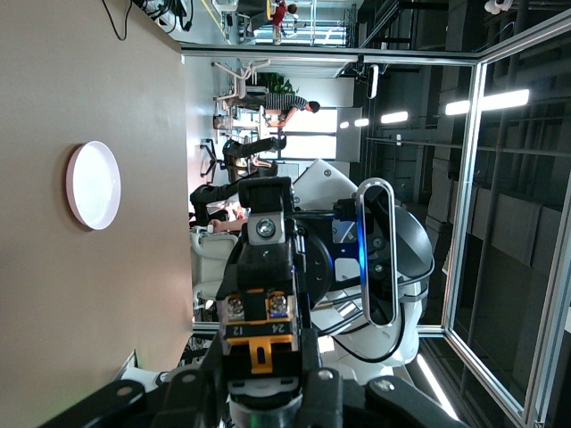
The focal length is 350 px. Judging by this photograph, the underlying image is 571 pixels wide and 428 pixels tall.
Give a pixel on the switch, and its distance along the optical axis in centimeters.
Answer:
(259, 327), 12.9 centimeters

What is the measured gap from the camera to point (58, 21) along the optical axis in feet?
2.07

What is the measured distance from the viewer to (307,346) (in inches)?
5.58

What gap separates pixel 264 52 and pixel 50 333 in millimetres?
1158

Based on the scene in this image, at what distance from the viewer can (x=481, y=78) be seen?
4.088 ft

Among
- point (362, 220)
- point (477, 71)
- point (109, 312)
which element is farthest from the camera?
point (477, 71)

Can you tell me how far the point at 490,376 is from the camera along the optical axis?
1.20 m

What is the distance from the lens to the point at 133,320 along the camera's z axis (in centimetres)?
96.6

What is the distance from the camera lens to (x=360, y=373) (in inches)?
24.87

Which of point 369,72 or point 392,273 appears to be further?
point 369,72

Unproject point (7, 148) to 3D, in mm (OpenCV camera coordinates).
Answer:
(-424, -105, 517)

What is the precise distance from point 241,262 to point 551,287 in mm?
1035

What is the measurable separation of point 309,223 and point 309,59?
1217 millimetres

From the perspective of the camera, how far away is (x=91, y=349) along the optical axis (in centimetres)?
75.3

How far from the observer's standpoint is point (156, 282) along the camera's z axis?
114.7 cm

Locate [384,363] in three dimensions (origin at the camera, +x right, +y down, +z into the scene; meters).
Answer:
(0.162, 0.246, 0.582)

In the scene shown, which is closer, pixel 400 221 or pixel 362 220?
pixel 362 220

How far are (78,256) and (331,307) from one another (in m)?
0.59
